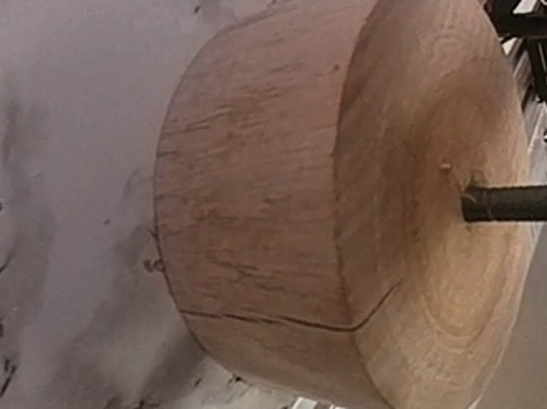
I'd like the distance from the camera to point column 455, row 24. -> 12.0 cm.
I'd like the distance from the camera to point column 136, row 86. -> 11.5 cm.
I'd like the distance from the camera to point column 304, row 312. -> 9.8 cm.
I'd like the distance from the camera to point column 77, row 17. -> 10.4 cm.
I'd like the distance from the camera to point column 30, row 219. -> 9.8 cm.
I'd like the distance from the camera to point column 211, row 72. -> 11.8 cm.
